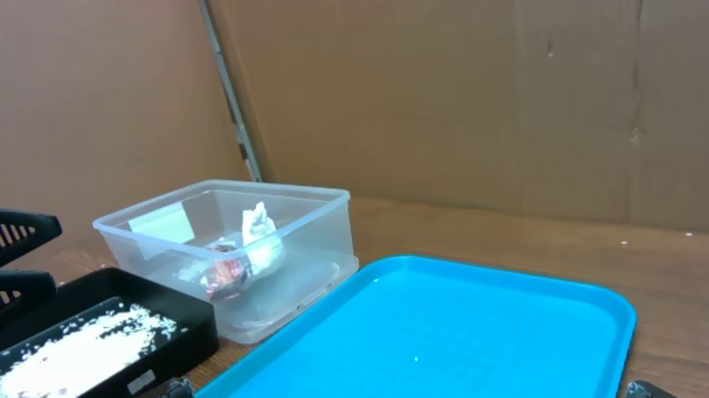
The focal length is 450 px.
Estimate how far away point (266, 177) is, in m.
1.05
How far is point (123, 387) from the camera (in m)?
0.38
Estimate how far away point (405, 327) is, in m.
0.44
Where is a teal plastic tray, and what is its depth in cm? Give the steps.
Pixel: (435, 382)
Endpoints: (226, 373), (620, 373)
Apparent size = 620 − 226 = 394 px
Real size ≈ 32.8 cm
Depth = focal length × real size / apparent size = 450 × 32.8 / 394 = 37.5 cm
